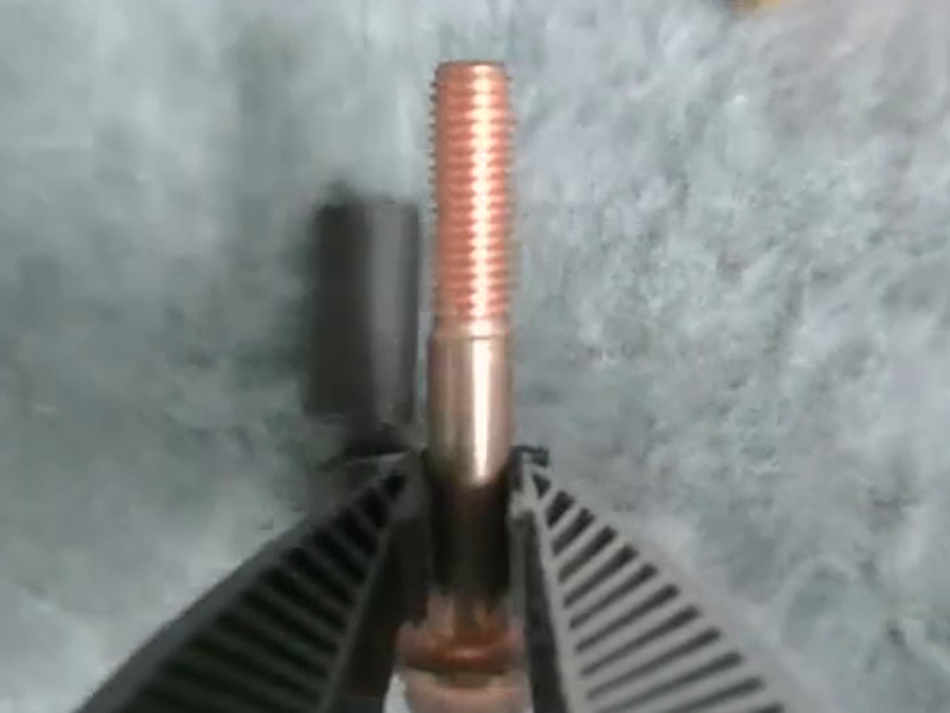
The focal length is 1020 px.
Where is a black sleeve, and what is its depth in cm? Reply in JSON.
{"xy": [365, 308], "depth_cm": 16.1}
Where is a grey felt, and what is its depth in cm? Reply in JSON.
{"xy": [41, 62], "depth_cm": 17.9}
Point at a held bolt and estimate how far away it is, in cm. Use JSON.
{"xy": [471, 220], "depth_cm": 12.4}
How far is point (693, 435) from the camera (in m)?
0.17
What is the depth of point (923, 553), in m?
0.16
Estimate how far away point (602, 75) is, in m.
0.17
